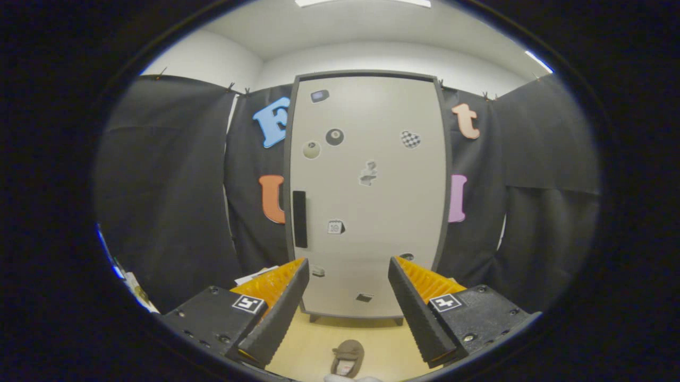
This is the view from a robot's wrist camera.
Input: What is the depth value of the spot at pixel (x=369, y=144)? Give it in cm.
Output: 36.2cm
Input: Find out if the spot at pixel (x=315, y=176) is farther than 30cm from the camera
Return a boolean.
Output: True
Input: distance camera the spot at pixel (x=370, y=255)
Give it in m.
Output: 0.398m
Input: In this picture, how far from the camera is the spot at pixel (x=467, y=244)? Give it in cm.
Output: 85.4cm
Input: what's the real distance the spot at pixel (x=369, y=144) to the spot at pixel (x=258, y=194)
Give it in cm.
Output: 78.1cm
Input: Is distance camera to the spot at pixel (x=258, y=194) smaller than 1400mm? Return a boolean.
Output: True
